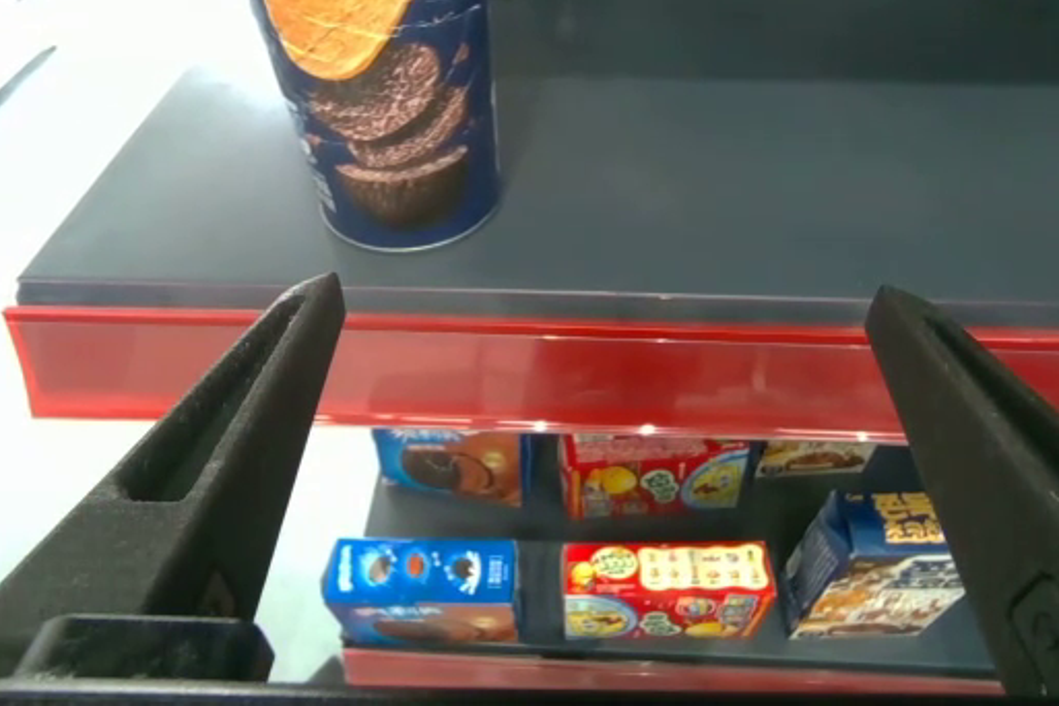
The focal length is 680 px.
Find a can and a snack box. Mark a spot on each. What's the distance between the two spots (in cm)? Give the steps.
Can: pixel (374, 27), depth ~ 17.7 cm
Snack box: pixel (659, 591), depth ~ 46.3 cm
Difference in the image plane ~ 28.2 cm
Depth difference = 46.3 - 17.7 = 28.6 cm
Distance = sqrt(difference in the image plane**2 + depth difference**2) = sqrt(28.2**2 + 28.6**2) = 40.2 cm
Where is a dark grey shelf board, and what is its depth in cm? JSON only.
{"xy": [801, 131], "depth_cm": 27.2}
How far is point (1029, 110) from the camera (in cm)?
28.0
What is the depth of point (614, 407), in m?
0.22
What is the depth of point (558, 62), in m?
0.31
